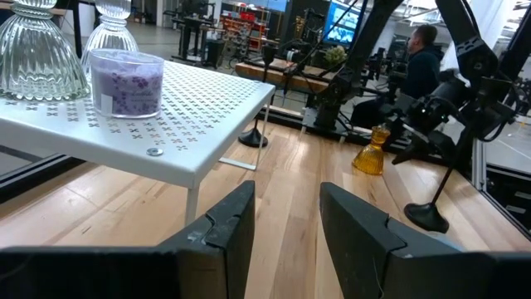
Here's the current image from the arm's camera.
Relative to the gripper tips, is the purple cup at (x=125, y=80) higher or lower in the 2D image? higher
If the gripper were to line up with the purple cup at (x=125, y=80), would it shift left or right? left
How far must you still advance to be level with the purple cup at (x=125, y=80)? 10.6 centimetres
